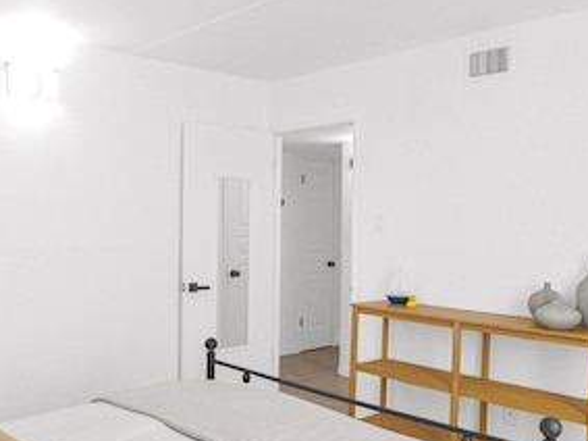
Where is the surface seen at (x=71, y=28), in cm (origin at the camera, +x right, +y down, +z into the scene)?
(-126, -108, 358)

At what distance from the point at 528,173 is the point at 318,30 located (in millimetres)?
1398

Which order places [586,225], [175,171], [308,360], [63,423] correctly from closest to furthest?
[63,423] → [586,225] → [175,171] → [308,360]

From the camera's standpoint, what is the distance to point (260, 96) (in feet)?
16.5

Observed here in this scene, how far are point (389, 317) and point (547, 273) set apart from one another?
0.88m

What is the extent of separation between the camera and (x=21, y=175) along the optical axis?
369cm

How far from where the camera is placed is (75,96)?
3.95 m

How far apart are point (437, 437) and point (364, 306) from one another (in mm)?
845

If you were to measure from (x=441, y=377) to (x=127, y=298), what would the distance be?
2011 mm

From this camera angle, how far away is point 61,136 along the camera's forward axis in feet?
12.7

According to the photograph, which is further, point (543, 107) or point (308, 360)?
point (308, 360)

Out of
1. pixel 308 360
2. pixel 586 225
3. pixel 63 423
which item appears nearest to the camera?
pixel 63 423

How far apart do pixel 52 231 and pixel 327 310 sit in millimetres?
3880

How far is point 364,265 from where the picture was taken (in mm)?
4382

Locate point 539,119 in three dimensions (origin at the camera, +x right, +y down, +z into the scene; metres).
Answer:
(1.29, -0.53, 3.55)

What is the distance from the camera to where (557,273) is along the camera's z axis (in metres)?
3.46

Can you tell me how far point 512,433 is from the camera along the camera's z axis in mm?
3662

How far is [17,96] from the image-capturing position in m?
3.67

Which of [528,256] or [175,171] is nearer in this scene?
[528,256]

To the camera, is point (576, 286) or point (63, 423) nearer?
point (63, 423)

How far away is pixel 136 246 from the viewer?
166 inches

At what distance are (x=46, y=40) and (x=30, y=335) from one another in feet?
5.73

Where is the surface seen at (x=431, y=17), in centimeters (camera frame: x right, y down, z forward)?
(71, -107, 351)
